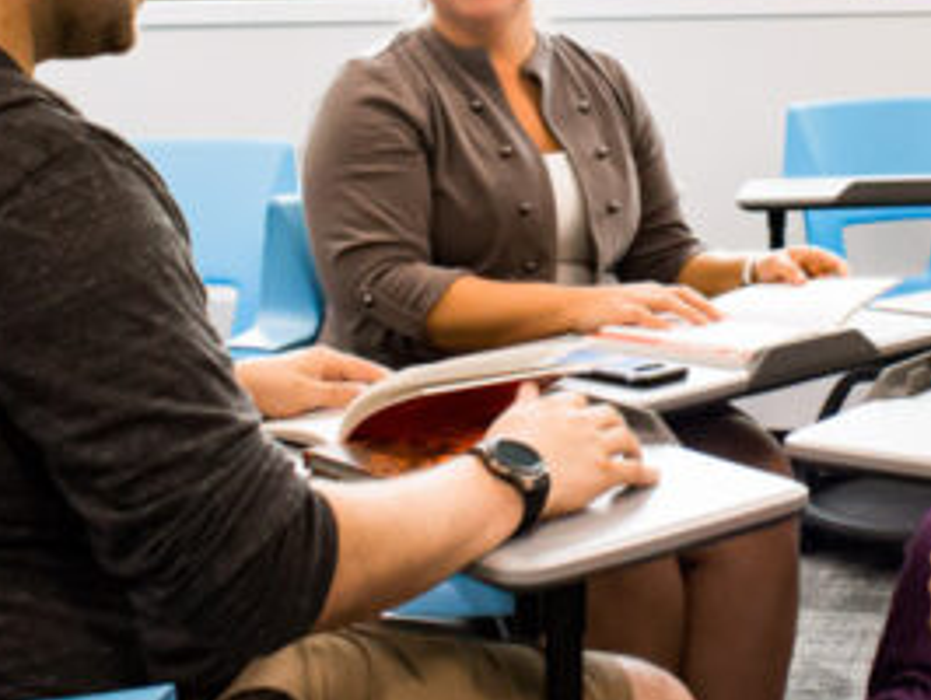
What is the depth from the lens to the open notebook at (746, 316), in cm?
184.6
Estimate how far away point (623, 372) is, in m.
1.598
